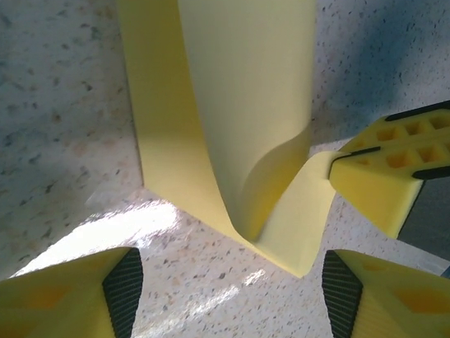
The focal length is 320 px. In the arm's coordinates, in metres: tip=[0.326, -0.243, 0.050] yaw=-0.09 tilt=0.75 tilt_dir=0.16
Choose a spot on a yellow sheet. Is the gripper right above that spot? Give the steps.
Yellow sheet: pixel (247, 46)
Where the gripper would land: (162, 211)
Offset right in the image ≈ 0.038 m
Offset up in the image ≈ 0.061 m
Image right, in the arm's axes = (cos(yaw), sin(yaw)) = (cos(-0.09), sin(-0.09)) = (0.996, -0.090)
Image up, in the arm's axes = (-sin(yaw), cos(yaw)) = (0.090, 0.996)
Move = offset right × image right + offset up × image up = 0.038 × (0.996, -0.090) + 0.061 × (0.090, 0.996) = (0.043, 0.057) m
Target = tip + move = (0.326, -0.243) + (0.043, 0.057) = (0.369, -0.186) m
Length of the move = √(0.043² + 0.057²) = 0.071 m
Lined up (within 0.02 m)? 0.071 ≥ 0.02, so no
